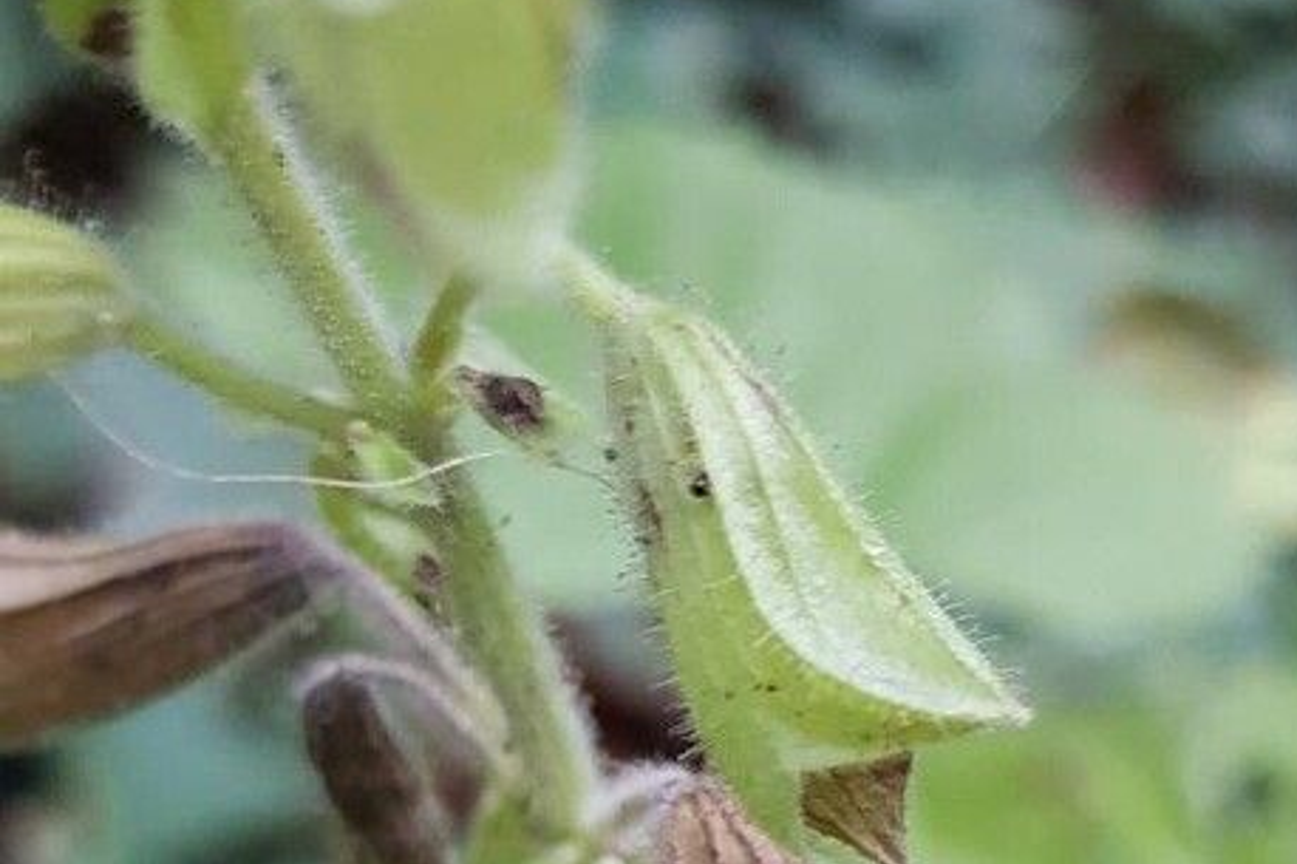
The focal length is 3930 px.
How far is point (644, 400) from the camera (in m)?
0.090
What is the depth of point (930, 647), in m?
0.088
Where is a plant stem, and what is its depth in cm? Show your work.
Pixel: (417, 429)
Endpoints: (242, 100), (576, 825)
Size in pixels = √((576 − 242)² + (825 − 100)²) = 798 px
True size ≈ 1.9 cm
Depth = focal length × true size ÷ size in pixels = 3930 × 1.9 ÷ 798 = 9.4 cm
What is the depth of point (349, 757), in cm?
10.2
